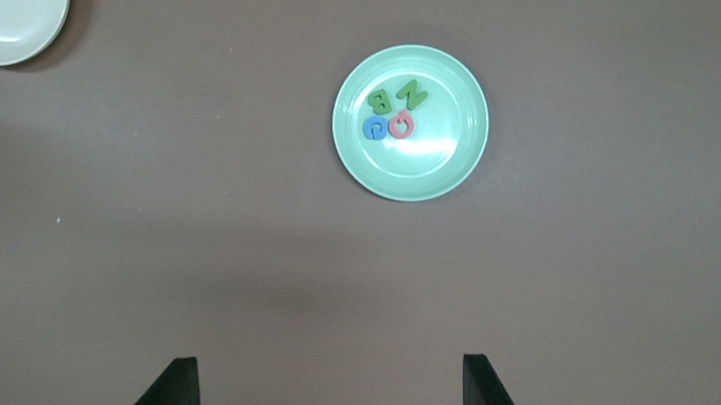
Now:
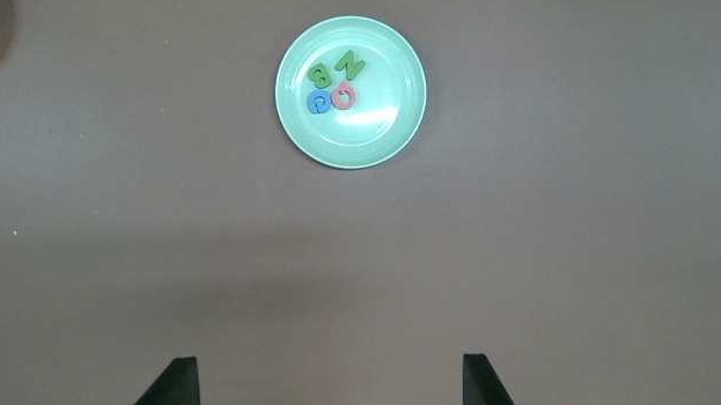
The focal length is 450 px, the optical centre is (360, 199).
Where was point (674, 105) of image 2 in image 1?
out of view
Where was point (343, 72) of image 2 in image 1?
[404, 101]
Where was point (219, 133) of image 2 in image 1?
[270, 147]
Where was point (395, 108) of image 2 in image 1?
[452, 143]
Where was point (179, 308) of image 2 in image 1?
[205, 318]
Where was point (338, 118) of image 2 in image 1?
[393, 147]
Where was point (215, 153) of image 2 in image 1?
[264, 166]
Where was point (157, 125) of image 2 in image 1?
[211, 131]
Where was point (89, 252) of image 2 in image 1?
[125, 249]
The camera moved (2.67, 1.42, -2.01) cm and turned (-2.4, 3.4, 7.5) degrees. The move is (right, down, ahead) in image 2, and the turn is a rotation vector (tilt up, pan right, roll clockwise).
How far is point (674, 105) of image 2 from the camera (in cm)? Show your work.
In image 1: out of view, so can't triangulate
Depth ≈ 61.7 cm
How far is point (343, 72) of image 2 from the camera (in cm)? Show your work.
In image 1: (404, 101)
Lens distortion: small
Without the rotation = (404, 101) rotated by (2.4, -3.4, -7.5) degrees = (363, 78)
Shift in x = 363 - 343 = 20 px
Pixels from centre = 363 - 360 = 3 px
Depth = (focal length * move right - pixels from centre * move ahead) / shift = (450 * 2.67 - 3 * (-2.01)) / 20 = (1201.5 - (-6.03)) / 20 = 1207.53 / 20 = 60.4 cm
